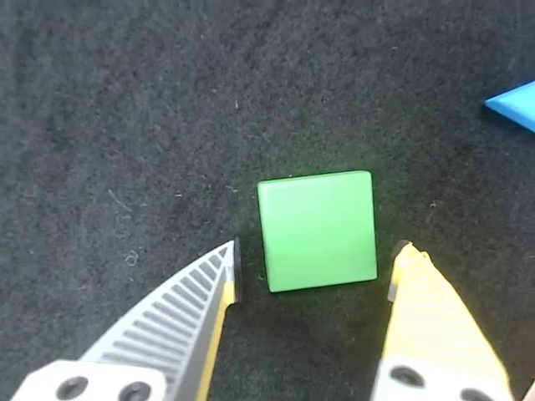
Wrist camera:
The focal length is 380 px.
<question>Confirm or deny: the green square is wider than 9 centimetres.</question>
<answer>No.</answer>
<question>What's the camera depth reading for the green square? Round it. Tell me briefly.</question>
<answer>Close to 13 centimetres.</answer>
